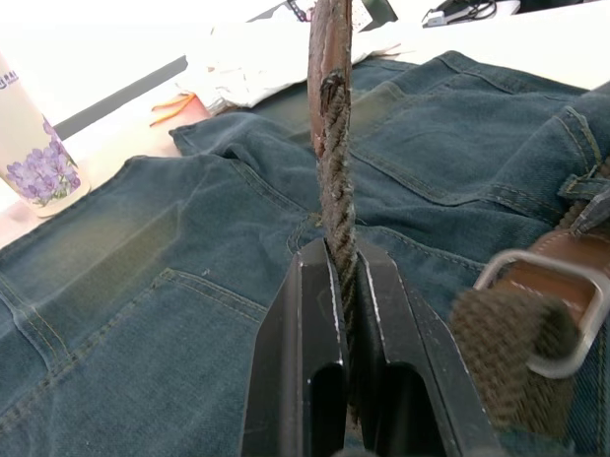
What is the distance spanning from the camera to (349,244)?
0.08m

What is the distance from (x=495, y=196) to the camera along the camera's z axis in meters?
0.21

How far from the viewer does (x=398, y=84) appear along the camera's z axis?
0.38 metres

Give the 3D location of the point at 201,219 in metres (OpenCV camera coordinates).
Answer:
(-0.076, -0.007, 0.288)

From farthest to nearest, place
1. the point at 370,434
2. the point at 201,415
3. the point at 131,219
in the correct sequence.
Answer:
the point at 131,219
the point at 201,415
the point at 370,434

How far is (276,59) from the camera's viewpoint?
0.48 meters

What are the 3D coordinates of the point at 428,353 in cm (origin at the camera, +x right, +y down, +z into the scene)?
(2.0, 2.0, 6.1)

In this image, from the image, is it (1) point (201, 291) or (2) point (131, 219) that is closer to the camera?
(1) point (201, 291)

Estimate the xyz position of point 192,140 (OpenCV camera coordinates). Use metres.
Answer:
(-0.119, -0.093, 0.410)

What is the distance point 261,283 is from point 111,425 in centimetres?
9.9

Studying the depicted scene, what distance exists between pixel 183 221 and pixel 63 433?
153mm

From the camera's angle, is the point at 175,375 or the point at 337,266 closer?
the point at 337,266

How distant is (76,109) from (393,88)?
2.023 ft

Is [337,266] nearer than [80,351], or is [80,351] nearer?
[337,266]

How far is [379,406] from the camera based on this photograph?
0.06 metres

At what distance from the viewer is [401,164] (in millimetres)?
276

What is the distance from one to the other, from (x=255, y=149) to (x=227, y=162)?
0.03m

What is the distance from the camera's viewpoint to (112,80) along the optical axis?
75.7 cm

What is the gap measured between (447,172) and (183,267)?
0.605 feet

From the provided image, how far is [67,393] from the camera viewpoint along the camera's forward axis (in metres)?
0.20

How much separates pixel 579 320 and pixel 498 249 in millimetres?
63

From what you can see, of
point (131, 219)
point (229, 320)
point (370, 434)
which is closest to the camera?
point (370, 434)

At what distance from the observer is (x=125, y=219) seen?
33.1 cm
